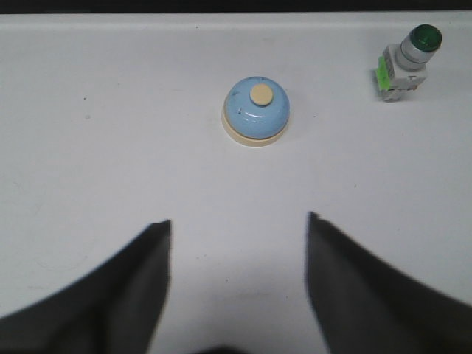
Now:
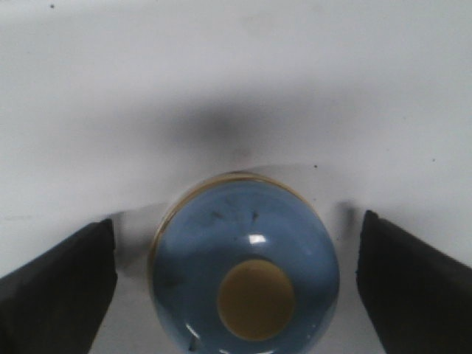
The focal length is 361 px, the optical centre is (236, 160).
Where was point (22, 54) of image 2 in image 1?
[182, 40]
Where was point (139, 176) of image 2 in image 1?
[218, 84]
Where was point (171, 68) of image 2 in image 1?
[234, 51]
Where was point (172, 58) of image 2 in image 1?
[234, 48]
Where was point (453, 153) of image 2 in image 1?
[341, 92]
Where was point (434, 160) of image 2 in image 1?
[333, 94]
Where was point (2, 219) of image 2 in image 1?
[168, 90]
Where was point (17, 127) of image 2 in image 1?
[177, 62]
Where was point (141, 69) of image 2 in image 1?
[223, 50]
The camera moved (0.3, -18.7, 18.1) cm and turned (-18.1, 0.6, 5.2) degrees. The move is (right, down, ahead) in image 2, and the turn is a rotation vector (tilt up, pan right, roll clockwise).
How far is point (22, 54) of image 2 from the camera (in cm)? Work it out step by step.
In image 1: (182, 40)
Lens distortion: small
Without the rotation = (182, 40) rotated by (18.1, -0.6, -5.2) degrees = (150, -100)
Disparity in y = -100 - 54 = -154 px
Pixels from centre = -100 - 160 = -260 px
Depth = (focal length * move down - pixels from centre * move ahead) / disparity = (361 * (-18.7) - (-260) * 18.1) / (-154) = (-6750.7 - (-4706)) / (-154) = -2044.7 / (-154) = 13.3 cm
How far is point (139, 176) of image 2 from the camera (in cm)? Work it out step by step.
In image 1: (218, 84)
Lens distortion: small
Without the rotation = (218, 84) rotated by (18.1, -0.6, -5.2) degrees = (198, -46)
Disparity in y = -46 - 176 = -222 px
Pixels from centre = -46 - 160 = -206 px
Depth = (focal length * move down - pixels from centre * move ahead) / disparity = (361 * (-18.7) - (-206) * 18.1) / (-222) = (-6750.7 - (-3728.6)) / (-222) = -3022.1 / (-222) = 13.6 cm
